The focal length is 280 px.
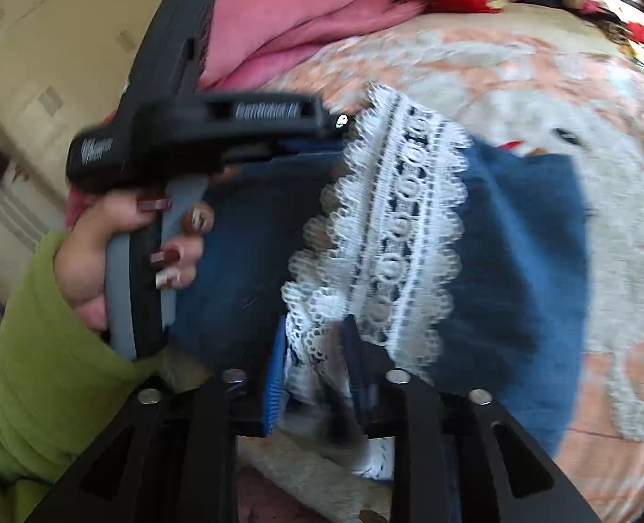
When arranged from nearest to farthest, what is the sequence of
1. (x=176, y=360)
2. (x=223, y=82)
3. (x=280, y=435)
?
(x=280, y=435) < (x=176, y=360) < (x=223, y=82)

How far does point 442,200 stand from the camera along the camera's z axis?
12.7cm

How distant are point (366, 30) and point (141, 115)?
77.0 cm

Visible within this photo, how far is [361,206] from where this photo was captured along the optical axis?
0.13 metres

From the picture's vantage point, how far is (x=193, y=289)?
19.9 cm

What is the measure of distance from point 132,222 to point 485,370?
17.6 cm

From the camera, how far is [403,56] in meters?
0.37

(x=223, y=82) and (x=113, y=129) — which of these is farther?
(x=223, y=82)

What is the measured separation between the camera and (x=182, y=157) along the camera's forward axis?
3.92 inches

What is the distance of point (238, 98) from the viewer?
0.09 meters

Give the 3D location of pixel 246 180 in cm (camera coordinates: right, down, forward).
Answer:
(-6.5, -7.0, 22.5)

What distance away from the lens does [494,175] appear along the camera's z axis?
0.446 ft

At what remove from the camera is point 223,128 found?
0.09 meters

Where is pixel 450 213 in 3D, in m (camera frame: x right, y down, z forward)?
(0.064, -0.023, 0.127)

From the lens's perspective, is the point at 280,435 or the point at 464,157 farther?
the point at 280,435

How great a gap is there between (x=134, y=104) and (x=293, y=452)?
0.22m

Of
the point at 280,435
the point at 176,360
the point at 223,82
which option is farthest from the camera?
the point at 223,82

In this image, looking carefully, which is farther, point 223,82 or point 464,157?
point 223,82

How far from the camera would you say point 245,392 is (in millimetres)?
72

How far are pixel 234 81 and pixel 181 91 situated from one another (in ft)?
1.78

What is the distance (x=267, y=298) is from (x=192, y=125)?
12.6 centimetres

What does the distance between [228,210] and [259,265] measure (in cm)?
6.3

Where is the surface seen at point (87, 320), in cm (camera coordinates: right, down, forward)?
(-13.3, 3.5, 11.4)
